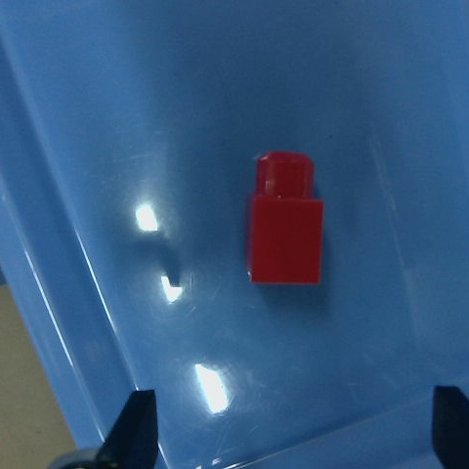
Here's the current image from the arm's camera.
(1) If the end effector travels 2 centimeters straight along where it's pointed, does it stop short of the red block?
Solution: Yes.
(2) Lining up with the red block — what's the left/right and up/down move for the gripper?
Solution: Roughly 0.0 centimeters left and 6.2 centimeters up.
